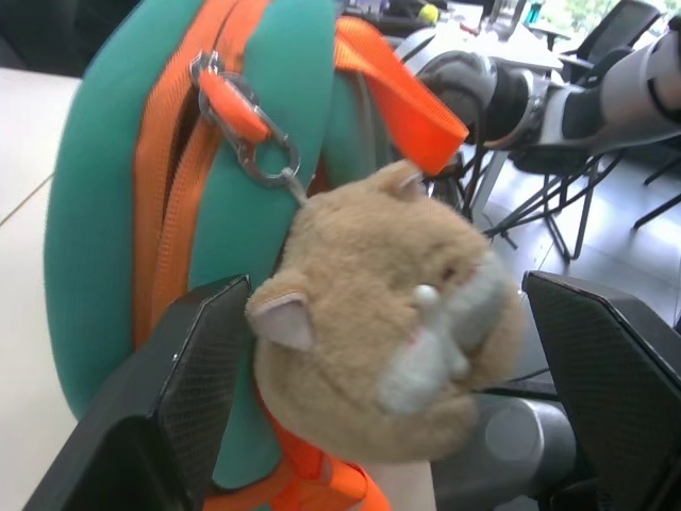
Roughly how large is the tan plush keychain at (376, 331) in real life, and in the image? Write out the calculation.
Physical size: about 6.8 cm
Edges: (305, 439), (455, 214)
Size in the image = sqrt((455 - 305)^2 + (439 - 214)^2) = 270 px
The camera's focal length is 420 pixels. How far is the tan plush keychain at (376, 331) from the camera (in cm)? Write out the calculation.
Depth = focal length * physical size / size in the image = 420 * 6.8 / 270 = 10.6 cm
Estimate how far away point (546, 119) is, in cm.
34.7
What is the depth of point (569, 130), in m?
0.339
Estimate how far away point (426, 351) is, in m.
0.097
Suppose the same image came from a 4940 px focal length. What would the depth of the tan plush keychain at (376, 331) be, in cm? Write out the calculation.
Depth = focal length * physical size / size in the image = 4940 * 6.8 / 270 = 124.4 cm
